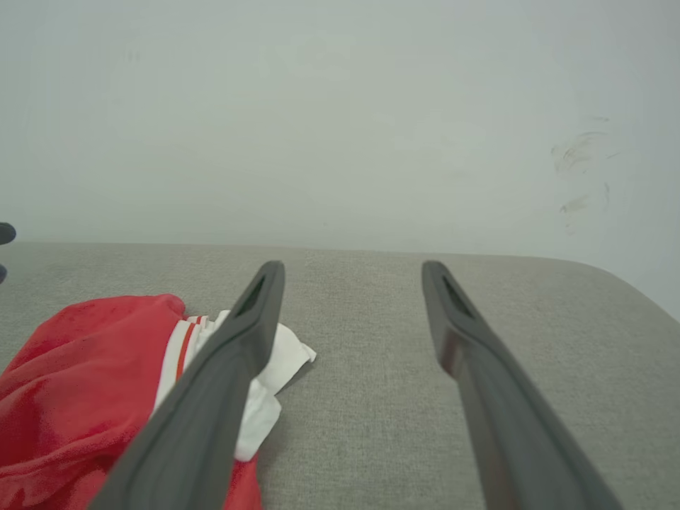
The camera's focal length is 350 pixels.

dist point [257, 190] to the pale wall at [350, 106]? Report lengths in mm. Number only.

222

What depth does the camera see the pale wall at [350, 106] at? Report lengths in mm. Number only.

553

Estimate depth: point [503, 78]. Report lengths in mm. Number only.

517

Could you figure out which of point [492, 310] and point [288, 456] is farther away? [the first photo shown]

point [492, 310]

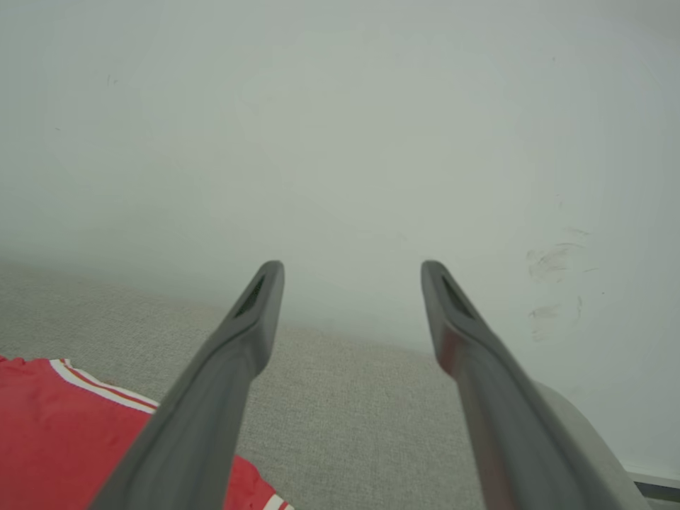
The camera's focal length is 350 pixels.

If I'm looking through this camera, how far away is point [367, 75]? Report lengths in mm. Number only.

487

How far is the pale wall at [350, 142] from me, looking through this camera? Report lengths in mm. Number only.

520

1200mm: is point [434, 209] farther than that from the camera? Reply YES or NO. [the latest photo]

NO

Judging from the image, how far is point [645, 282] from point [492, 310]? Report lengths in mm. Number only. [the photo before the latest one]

536

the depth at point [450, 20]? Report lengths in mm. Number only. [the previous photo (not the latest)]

490

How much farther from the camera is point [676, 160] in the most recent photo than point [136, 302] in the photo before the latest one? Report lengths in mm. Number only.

183

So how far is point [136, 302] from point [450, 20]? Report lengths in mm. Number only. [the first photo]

546

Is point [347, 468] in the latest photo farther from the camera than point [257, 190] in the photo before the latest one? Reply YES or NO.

NO

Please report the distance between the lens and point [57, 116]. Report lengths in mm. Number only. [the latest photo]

562

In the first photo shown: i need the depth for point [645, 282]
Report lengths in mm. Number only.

643

